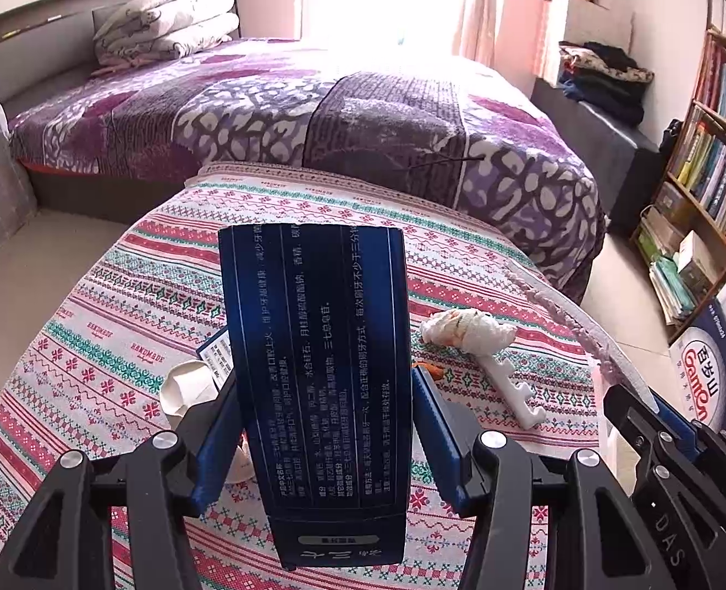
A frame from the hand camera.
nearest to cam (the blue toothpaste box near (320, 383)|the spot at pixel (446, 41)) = The blue toothpaste box near (320, 383)
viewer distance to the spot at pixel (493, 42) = 67 in
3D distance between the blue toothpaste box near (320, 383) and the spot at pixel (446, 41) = 100 in
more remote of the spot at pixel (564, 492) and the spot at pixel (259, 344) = The spot at pixel (259, 344)
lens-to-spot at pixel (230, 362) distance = 10 in
